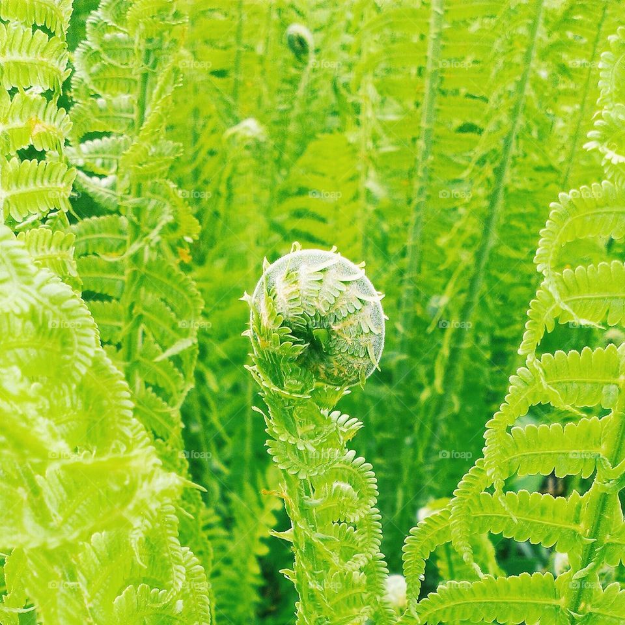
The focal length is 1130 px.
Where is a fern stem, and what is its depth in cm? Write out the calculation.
Pixel: (134, 237)
Edge pixels: (131, 388), (139, 36)
Span in pixels = √((139 − 131)² + (388 − 36)²) = 352 px
Actual span ≈ 13.0 cm
Distance from the camera = focal length × actual span / span in pixels = 1130 × 13.0 / 352 = 41.7 cm
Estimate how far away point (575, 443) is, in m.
0.32
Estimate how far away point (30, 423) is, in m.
0.24
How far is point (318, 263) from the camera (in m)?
0.29
